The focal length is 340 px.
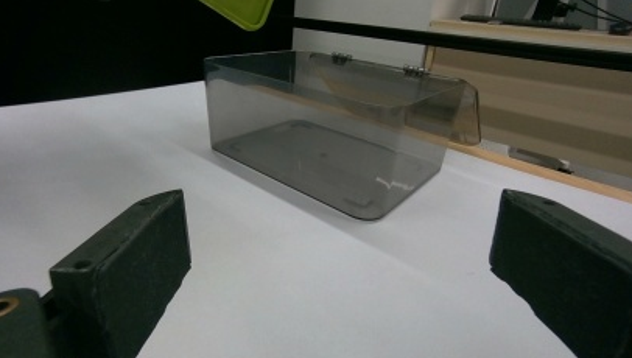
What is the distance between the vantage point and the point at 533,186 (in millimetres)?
365

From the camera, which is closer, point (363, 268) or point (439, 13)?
point (363, 268)

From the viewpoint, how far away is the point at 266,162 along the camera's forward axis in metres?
0.330

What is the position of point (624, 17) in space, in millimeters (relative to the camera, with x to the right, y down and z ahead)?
(1395, -728, 1554)

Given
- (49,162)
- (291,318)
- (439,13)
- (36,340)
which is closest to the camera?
(36,340)

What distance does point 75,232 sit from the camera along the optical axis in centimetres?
24.2

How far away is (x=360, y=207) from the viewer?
0.277 m

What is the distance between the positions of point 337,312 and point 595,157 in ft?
4.675

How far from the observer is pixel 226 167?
353mm

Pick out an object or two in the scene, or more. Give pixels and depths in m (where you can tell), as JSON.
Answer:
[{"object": "case", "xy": [238, 10]}, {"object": "box", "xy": [332, 148], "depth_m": 0.272}]

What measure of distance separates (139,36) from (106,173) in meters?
1.149

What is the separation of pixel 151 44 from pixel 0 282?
1.308 meters

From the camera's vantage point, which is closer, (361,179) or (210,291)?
(210,291)

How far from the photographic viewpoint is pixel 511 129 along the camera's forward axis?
135.2 centimetres

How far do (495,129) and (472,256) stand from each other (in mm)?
1320

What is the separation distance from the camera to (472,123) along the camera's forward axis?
434 mm

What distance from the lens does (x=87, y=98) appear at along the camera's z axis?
0.533 metres

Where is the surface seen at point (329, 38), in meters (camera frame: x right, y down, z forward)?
(0.063, -0.683, 1.643)
